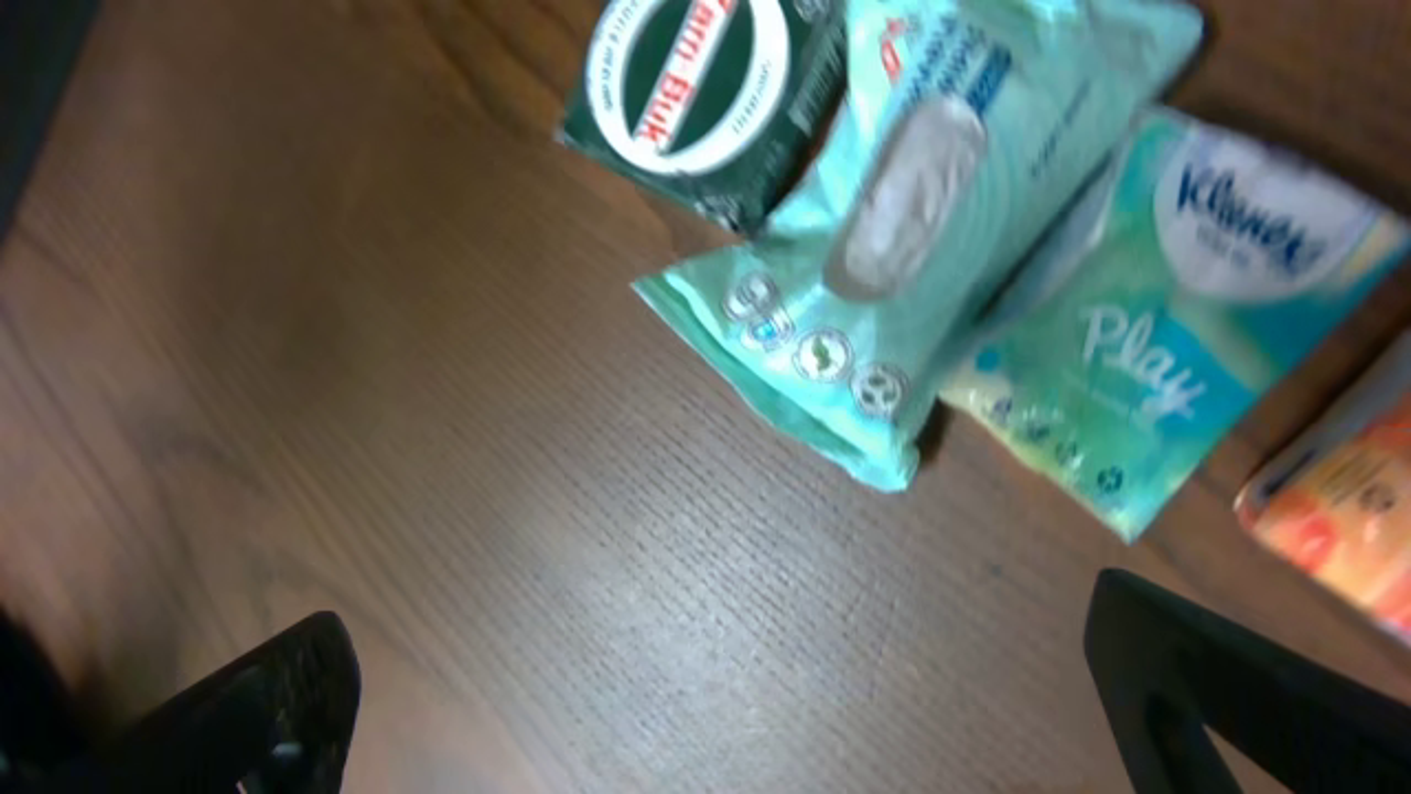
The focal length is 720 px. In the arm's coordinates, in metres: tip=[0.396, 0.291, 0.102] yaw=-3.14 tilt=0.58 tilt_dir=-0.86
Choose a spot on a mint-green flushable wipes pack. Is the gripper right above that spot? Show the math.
Mint-green flushable wipes pack: at (1218, 252)
Where the gripper would land: (860, 523)
Gap right in the image ≈ 0.075 m
Gap up in the image ≈ 0.064 m
Image right, in the arm's axes = (cos(yaw), sin(yaw)) = (cos(-3.14), sin(-3.14)) = (-1.000, -0.002)
Image up, in the arm's axes = (-sin(yaw), cos(yaw)) = (0.002, -1.000)
Move = gap right × image right + gap up × image up = 0.075 × (-1.000, -0.002) + 0.064 × (0.002, -1.000) = (-0.075, -0.064) m
New position = tip + move = (0.396, 0.291) + (-0.075, -0.064) = (0.321, 0.227) m
Length of the move = √((-0.075)² + (-0.064)²) = 0.099 m
Lined up (within 0.02 m)? 0.099 ≥ 0.02, so no
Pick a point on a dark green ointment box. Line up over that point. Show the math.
Dark green ointment box: at (713, 73)
Where the gripper would land: (860, 523)
Gap right in the image ≈ -0.032 m
Gap up in the image ≈ 0.117 m
Image right, in the arm's axes = (cos(yaw), sin(yaw)) = (cos(-3.14), sin(-3.14)) = (-1.000, -0.002)
Image up, in the arm's axes = (-sin(yaw), cos(yaw)) = (0.002, -1.000)
Move = gap right × image right + gap up × image up = -0.032 × (-1.000, -0.002) + 0.117 × (0.002, -1.000) = (0.032, -0.117) m
New position = tip + move = (0.396, 0.291) + (0.032, -0.117) = (0.428, 0.174) m
Length of the move = √(0.032² + (-0.117)²) = 0.121 m
Lined up before moving (within 0.02 m)? 0.121 ≥ 0.02, so no
